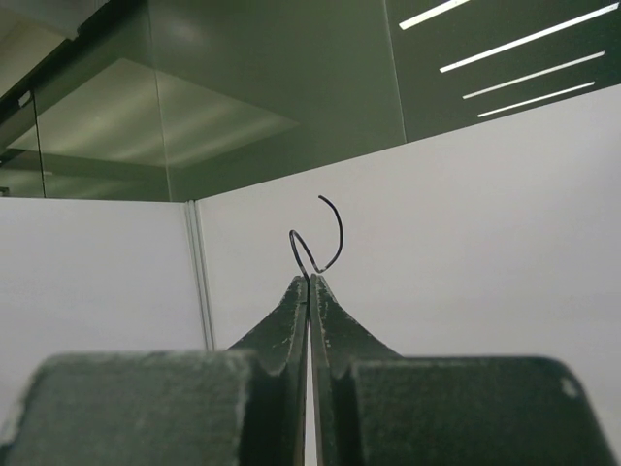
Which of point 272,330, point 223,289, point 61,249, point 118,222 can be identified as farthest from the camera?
point 223,289

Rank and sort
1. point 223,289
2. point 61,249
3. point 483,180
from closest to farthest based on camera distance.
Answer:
point 483,180
point 61,249
point 223,289

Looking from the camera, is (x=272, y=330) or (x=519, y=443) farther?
(x=272, y=330)

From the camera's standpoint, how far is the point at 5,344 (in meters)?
0.79

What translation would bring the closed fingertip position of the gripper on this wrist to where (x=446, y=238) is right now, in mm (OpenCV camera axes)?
(290, -18, 659)

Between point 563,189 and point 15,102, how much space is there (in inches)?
109.18

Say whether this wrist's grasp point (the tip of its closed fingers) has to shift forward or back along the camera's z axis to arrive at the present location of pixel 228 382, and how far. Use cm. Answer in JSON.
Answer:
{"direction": "back", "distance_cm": 11.7}

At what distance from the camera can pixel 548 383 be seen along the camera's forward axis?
0.03 m

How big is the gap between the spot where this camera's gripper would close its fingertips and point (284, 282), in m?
0.88

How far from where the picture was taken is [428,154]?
808 millimetres

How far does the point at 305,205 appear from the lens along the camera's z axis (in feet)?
3.18

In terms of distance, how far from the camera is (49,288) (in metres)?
0.86

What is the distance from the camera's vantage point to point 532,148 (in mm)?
706

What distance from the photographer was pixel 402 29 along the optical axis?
92.1cm

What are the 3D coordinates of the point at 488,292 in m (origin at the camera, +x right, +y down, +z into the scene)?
(0.365, 0.112, 0.777)

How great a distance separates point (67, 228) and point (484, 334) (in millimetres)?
972

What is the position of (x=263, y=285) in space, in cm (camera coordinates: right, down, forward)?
(-13.5, 13.3, 106.2)

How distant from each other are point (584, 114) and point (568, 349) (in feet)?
1.43

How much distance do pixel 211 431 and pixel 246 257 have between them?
1.06 meters

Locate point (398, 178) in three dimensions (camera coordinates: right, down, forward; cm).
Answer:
(19.3, -13.4, 84.6)

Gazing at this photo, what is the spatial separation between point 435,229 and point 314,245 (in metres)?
0.30

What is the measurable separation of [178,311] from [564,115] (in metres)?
1.05

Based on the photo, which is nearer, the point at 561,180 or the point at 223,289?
the point at 561,180

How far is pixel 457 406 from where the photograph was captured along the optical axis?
0.03 meters

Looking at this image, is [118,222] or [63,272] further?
[118,222]

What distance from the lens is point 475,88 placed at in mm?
836

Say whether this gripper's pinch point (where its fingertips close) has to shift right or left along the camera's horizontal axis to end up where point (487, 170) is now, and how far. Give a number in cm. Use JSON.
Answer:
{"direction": "right", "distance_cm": 35.2}
